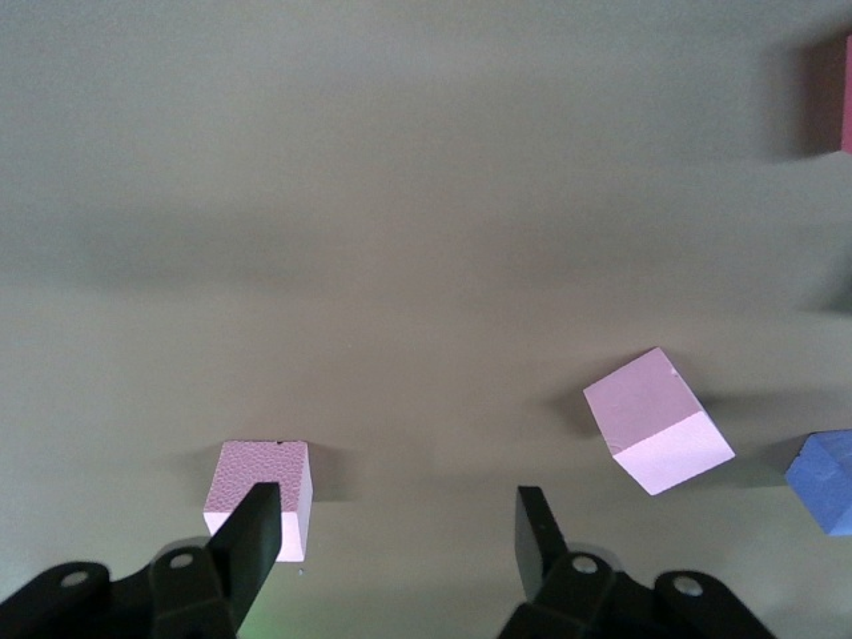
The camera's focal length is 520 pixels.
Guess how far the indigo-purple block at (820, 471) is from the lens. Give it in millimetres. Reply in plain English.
From where the picture was taken, the indigo-purple block at (820, 471) is about 413 millimetres away.

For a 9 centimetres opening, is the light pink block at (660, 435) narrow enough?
Yes

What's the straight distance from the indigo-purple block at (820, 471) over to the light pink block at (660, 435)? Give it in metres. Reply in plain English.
The actual distance between the indigo-purple block at (820, 471) and the light pink block at (660, 435) is close to 0.209 metres.

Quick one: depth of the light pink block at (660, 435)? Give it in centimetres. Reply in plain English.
Looking through the camera, the light pink block at (660, 435) is about 31.2 centimetres away.

